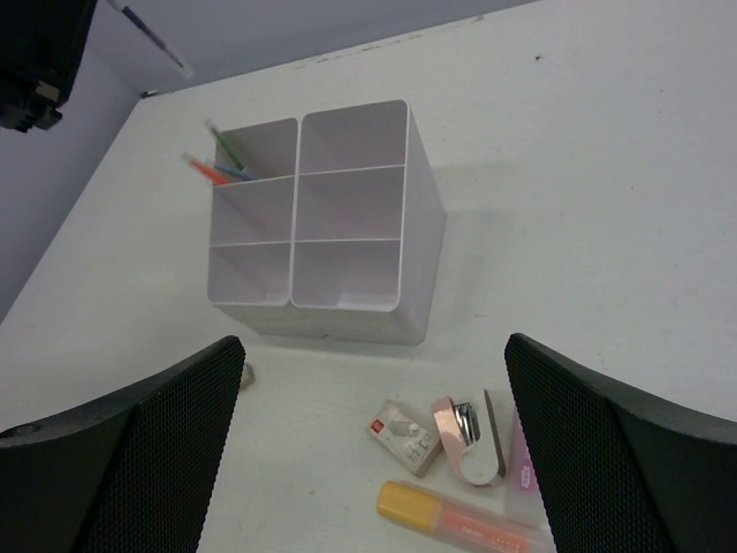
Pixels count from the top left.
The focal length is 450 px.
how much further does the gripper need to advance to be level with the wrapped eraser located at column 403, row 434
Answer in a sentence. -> In the pointing direction, the distance still to close between the jaws and the wrapped eraser located at column 403, row 434 is 4.5 centimeters.
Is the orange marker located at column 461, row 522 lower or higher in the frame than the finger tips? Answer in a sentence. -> In the frame, the orange marker located at column 461, row 522 appears lower than the finger tips.
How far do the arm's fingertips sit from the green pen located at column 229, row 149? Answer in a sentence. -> The green pen located at column 229, row 149 lies roughly 33.1 centimeters from the fingertips.
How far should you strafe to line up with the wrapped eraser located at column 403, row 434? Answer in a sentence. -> The left-right offset of the wrapped eraser located at column 403, row 434 with respect to the end effector is 2.0 centimeters right.
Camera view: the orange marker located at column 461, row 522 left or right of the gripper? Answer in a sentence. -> With the gripper as reference, the orange marker located at column 461, row 522 sits to the right.
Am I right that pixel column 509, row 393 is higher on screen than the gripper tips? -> No.
